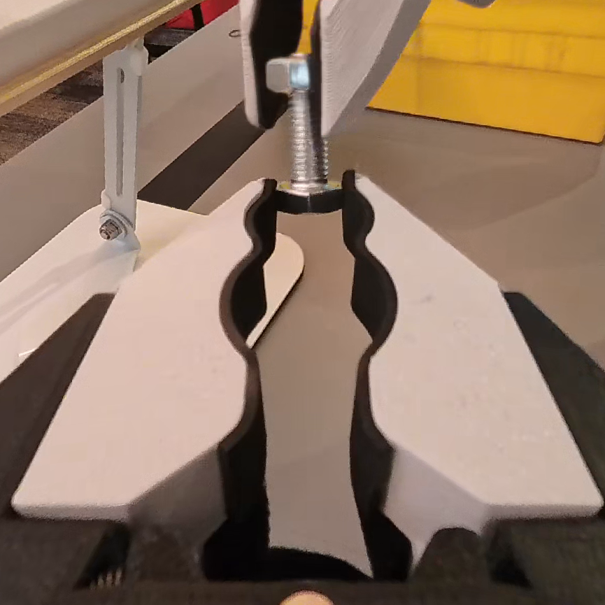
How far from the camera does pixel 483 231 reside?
333mm

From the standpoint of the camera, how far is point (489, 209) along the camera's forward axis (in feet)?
1.136

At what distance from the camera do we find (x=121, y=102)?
0.875ft

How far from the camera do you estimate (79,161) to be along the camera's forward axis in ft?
1.445

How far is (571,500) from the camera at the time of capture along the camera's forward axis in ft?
0.216

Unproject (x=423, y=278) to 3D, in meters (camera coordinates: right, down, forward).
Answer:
(0.021, -0.005, 0.097)

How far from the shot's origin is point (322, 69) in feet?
0.378

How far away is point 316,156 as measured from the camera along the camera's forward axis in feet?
0.420

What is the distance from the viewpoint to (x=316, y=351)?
288mm

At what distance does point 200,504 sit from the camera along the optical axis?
73mm

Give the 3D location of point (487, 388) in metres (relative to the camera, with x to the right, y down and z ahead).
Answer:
(0.025, 0.011, 0.079)
